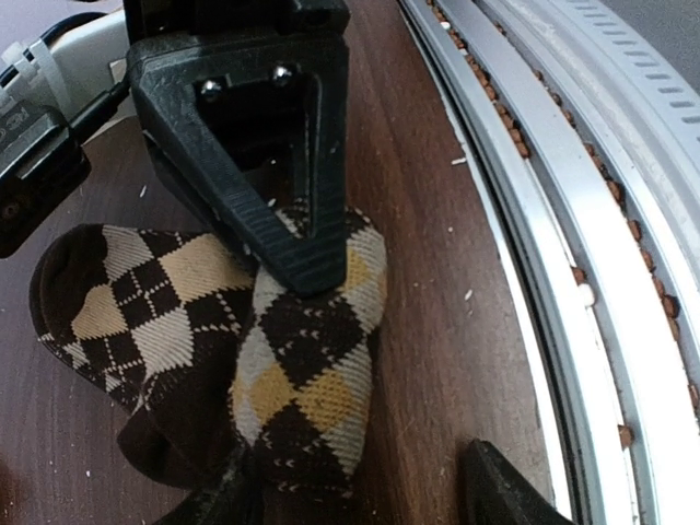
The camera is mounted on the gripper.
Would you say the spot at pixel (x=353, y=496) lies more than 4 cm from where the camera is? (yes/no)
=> yes
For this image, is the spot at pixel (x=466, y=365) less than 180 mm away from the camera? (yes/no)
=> yes
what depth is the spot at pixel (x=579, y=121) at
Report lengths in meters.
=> around 0.139 m
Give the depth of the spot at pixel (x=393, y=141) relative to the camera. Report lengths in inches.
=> around 6.2 in
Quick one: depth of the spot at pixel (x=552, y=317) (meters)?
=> around 0.108 m
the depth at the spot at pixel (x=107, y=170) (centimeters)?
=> around 23.0 cm
